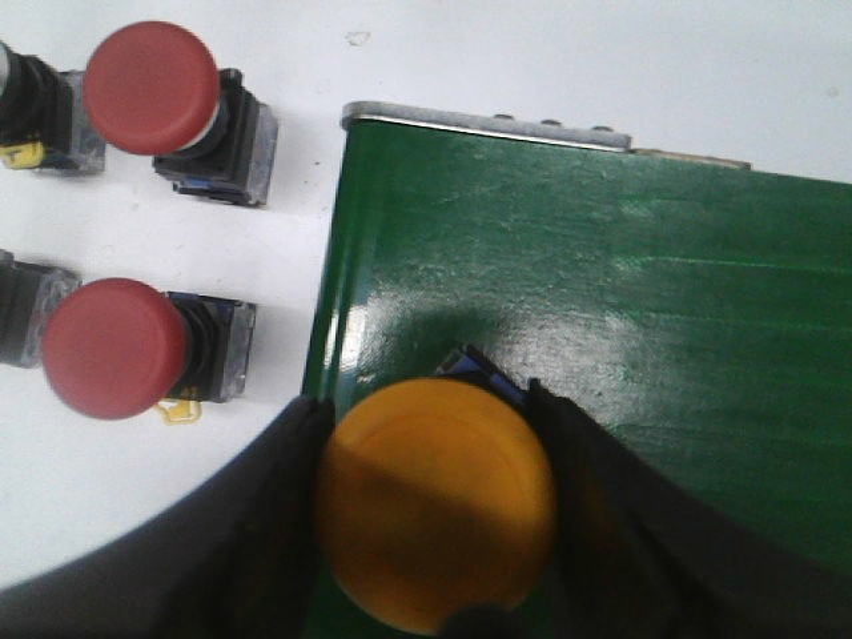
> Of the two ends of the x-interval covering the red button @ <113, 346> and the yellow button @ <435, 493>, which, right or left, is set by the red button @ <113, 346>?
left
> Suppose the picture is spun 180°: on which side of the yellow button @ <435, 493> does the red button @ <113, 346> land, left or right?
right
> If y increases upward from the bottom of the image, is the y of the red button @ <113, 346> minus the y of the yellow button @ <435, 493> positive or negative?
positive
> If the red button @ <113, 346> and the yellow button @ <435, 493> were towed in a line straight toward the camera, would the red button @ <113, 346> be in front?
no
